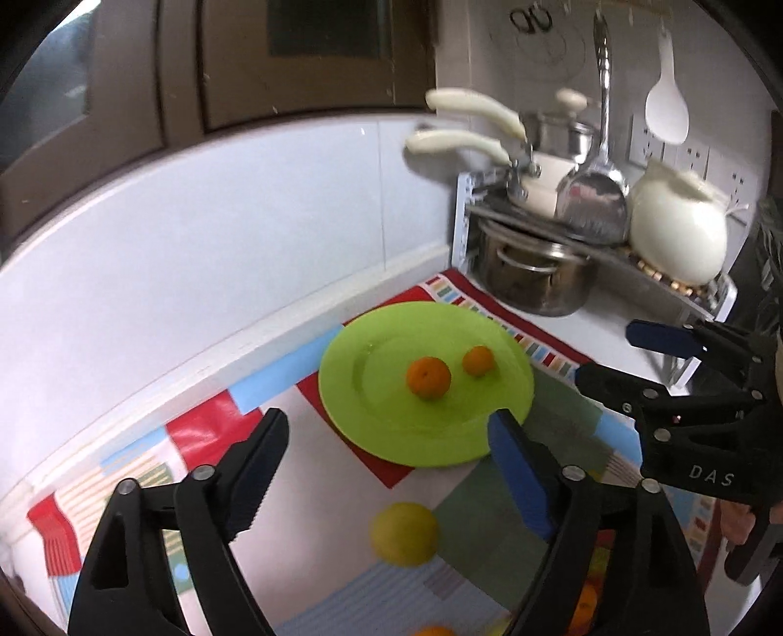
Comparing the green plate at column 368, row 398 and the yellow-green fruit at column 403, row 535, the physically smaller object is the yellow-green fruit.
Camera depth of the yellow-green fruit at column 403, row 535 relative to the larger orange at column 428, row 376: closer.
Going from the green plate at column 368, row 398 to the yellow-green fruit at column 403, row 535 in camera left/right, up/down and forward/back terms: 0.030 meters right, 0.063 meters down and 0.134 meters back.
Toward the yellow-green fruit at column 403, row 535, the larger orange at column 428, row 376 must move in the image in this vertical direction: down.
